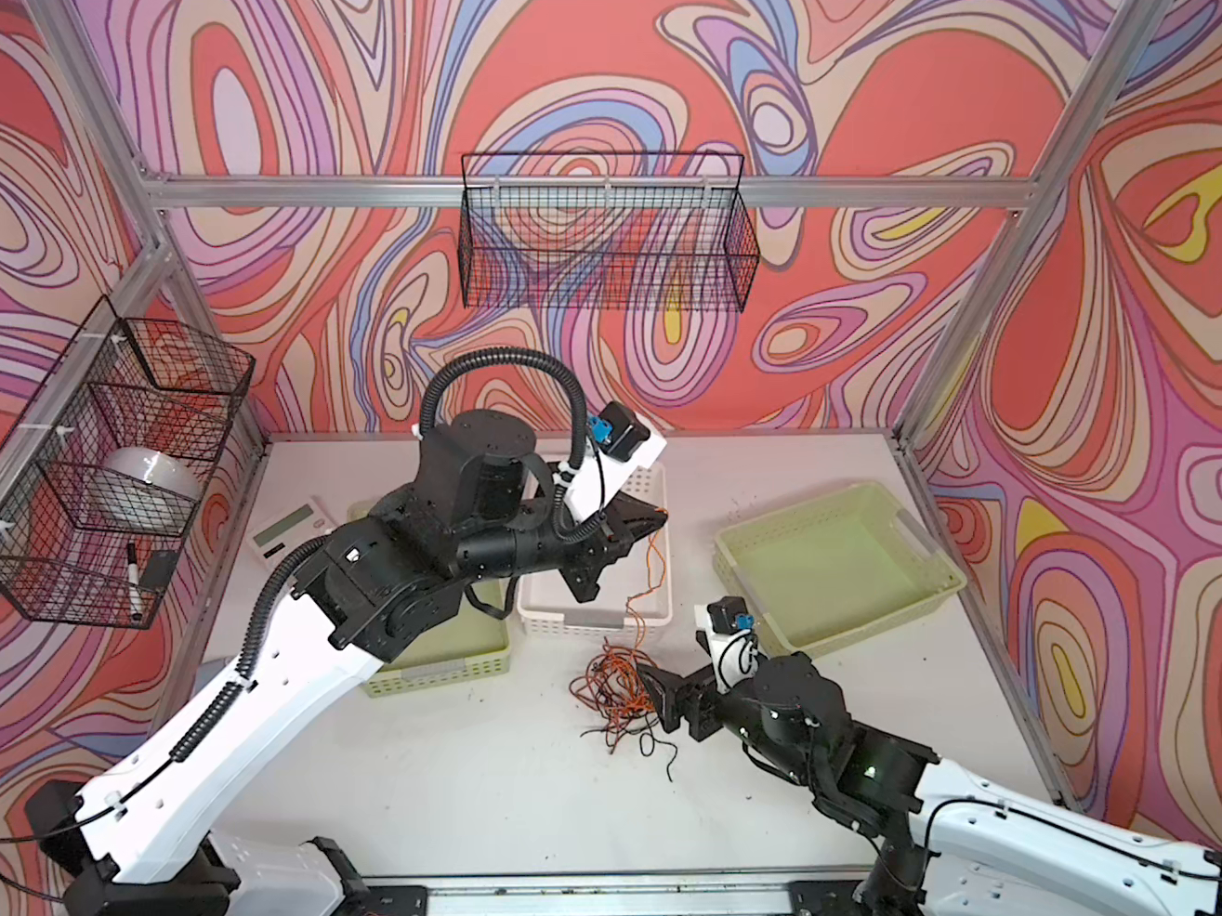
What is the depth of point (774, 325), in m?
1.129
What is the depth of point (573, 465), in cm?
48.1
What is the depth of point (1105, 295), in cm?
83.6
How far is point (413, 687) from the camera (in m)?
0.902
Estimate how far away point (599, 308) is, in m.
1.108
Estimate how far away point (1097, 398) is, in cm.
84.4
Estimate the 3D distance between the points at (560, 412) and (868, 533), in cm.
56.4
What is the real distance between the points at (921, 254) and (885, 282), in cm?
6.1
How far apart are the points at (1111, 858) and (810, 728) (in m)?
0.207
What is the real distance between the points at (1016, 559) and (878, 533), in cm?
18.5
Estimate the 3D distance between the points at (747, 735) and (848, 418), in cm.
82.4
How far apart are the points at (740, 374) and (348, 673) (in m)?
0.956
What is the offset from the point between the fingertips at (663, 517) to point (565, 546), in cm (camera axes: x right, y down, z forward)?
-8.5, 1.9, -7.8
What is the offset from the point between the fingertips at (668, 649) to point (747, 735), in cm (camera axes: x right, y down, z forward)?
5.6, 5.6, -12.4
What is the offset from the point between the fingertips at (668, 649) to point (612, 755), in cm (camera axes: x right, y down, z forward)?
-5.7, 15.4, 8.6
